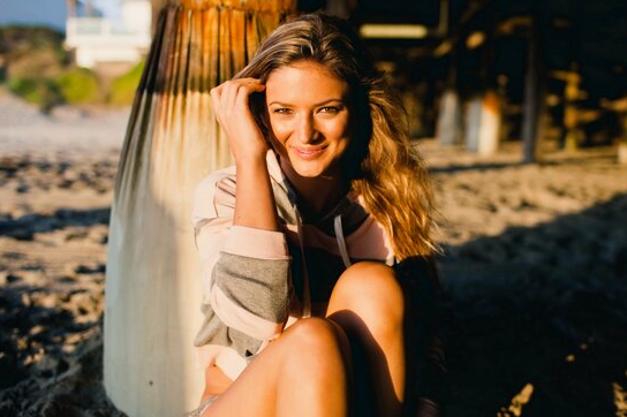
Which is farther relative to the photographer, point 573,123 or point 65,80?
point 65,80

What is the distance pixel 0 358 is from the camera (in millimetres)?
2412

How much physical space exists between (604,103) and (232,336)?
10.7 m

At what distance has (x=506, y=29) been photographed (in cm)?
986

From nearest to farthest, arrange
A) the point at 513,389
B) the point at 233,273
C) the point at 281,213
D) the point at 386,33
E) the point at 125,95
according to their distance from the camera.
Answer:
the point at 233,273 < the point at 281,213 < the point at 513,389 < the point at 386,33 < the point at 125,95

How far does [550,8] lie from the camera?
8370 mm

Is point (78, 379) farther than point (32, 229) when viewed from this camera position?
No

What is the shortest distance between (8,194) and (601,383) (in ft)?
17.4

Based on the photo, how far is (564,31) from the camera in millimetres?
10723

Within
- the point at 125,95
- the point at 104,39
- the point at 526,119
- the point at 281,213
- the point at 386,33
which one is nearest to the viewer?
the point at 281,213

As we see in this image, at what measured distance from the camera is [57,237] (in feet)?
13.7

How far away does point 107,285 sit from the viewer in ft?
6.72

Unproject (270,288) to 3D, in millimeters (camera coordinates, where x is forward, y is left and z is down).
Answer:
(1386, 103, 192)

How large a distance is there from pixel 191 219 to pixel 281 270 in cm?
38

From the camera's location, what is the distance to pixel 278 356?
1.31 metres

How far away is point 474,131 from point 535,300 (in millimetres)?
8313

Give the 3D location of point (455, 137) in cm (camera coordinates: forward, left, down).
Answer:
(1280, -317, -158)

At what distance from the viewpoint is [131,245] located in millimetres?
1894

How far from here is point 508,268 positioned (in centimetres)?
368

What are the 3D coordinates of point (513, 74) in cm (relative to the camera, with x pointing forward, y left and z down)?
(1271, -444, -298)

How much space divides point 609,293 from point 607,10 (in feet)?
29.5

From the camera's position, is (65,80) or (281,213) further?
(65,80)

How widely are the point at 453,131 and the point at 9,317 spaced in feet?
36.8
